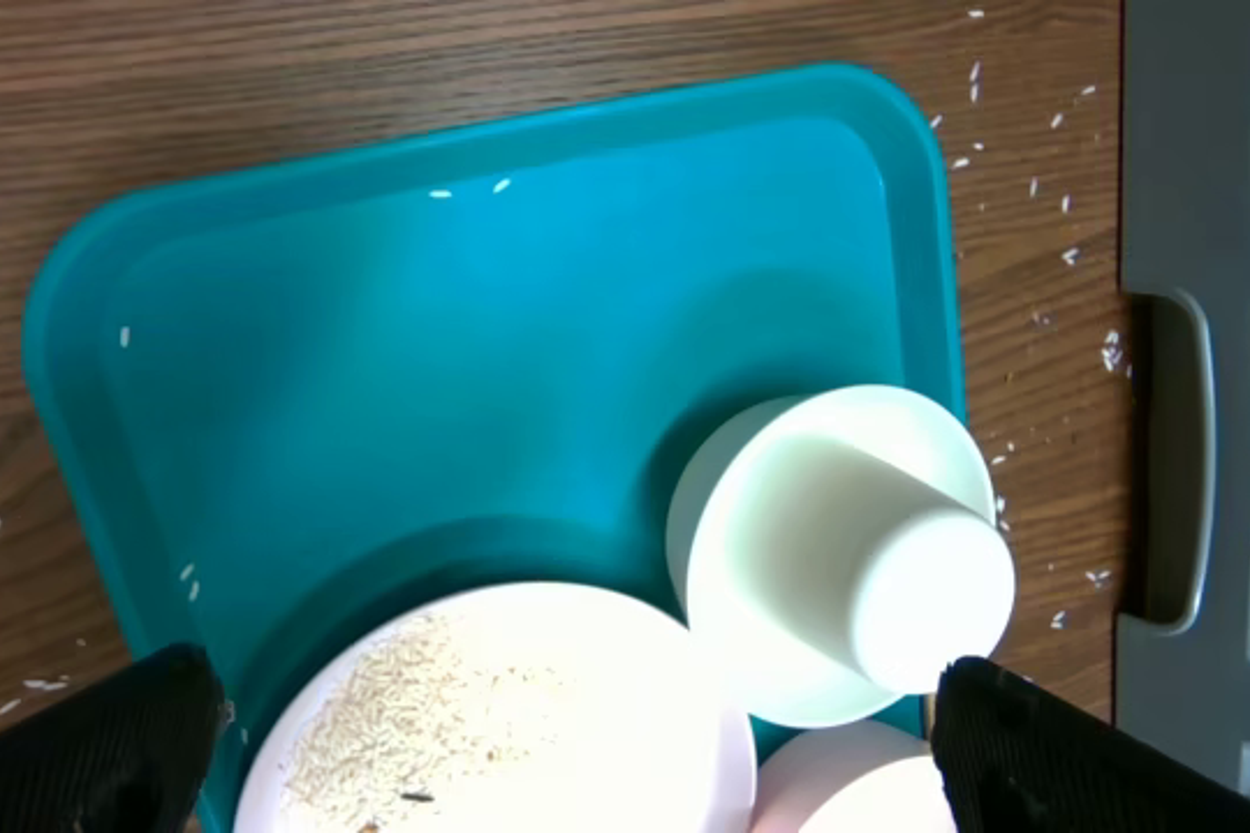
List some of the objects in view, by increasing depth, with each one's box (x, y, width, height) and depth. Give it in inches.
- white cup: [725, 437, 289, 257], 8.1 in
- white bowl: [667, 386, 347, 343], 8.5 in
- teal plastic tray: [23, 65, 942, 766], 9.4 in
- white plate: [669, 386, 326, 343], 9.8 in
- white bowl: [752, 722, 204, 111], 10.7 in
- white bowl: [234, 583, 523, 250], 11.6 in

